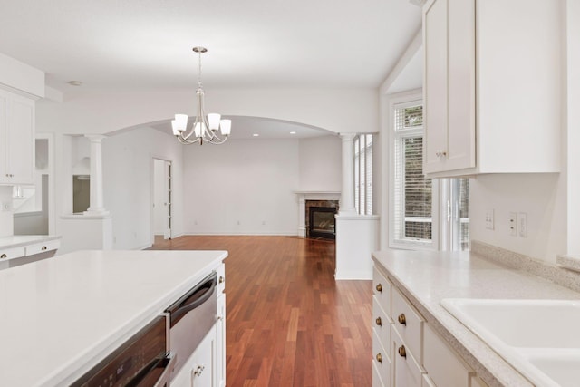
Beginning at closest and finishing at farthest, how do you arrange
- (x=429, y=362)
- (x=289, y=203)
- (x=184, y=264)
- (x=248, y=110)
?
(x=429, y=362) < (x=184, y=264) < (x=248, y=110) < (x=289, y=203)

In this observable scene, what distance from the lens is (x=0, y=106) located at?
3.78m

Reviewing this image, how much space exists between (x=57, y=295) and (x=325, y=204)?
863 cm

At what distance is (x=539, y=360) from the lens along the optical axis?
0.88 meters

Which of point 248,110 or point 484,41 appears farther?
point 248,110

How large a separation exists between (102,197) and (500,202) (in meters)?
5.59

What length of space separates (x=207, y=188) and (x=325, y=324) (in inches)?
290

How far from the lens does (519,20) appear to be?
147 cm

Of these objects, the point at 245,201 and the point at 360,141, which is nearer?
the point at 360,141

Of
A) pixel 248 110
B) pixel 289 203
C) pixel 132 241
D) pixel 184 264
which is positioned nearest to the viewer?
pixel 184 264

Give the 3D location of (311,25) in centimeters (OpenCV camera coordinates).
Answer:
(18, -143, 326)

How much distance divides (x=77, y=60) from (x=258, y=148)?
249 inches

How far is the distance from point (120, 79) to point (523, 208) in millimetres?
4595

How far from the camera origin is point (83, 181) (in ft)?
23.6

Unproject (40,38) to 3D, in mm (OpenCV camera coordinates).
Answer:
(-2272, -1410, 3486)

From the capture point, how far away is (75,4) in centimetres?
286

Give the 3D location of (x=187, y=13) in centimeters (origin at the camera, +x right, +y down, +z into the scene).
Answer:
(-81, -142, 302)

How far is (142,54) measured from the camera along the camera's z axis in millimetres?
3896

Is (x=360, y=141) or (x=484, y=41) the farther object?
(x=360, y=141)

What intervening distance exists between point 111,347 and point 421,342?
3.10 ft

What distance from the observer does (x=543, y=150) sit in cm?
148

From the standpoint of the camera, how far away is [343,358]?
2791 mm

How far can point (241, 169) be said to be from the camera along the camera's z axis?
10.2m
